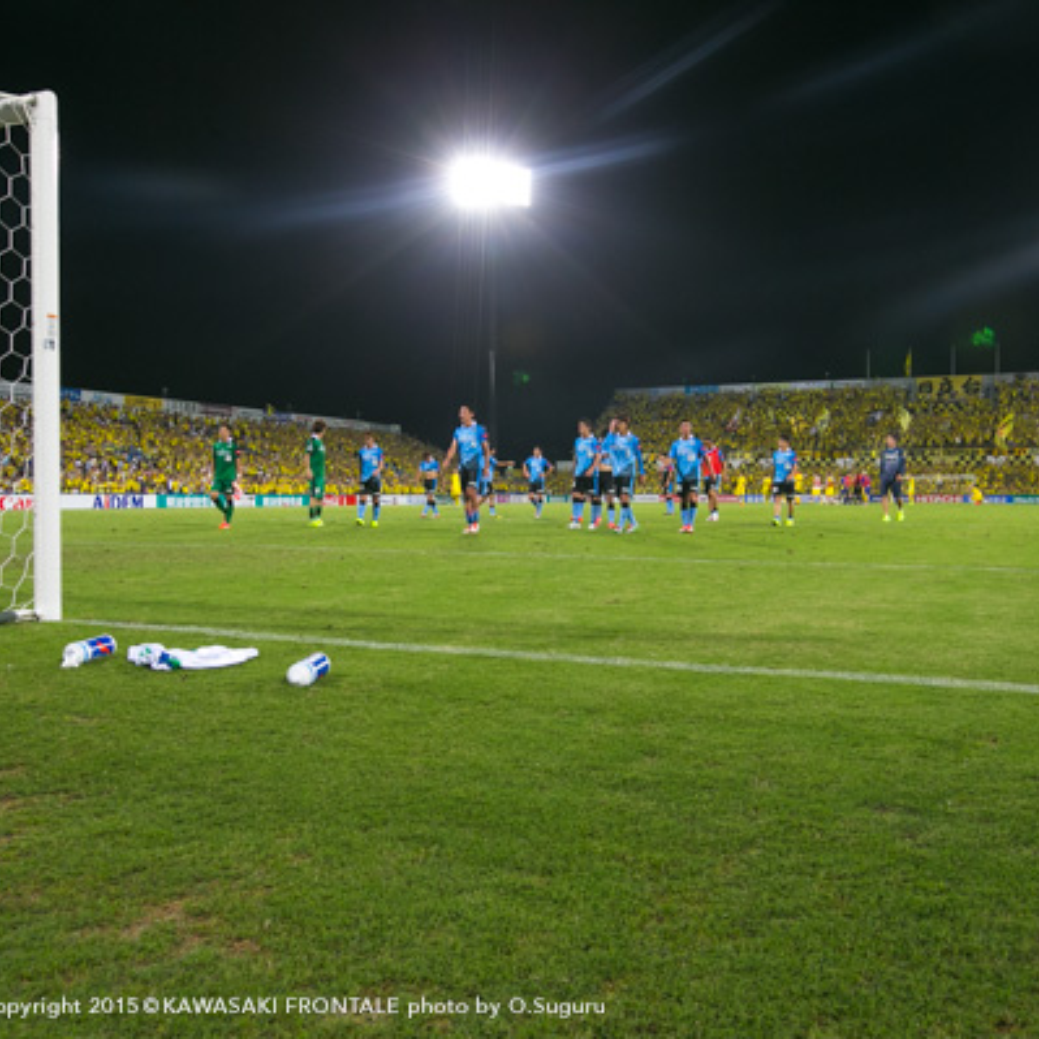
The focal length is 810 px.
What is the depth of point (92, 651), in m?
4.266
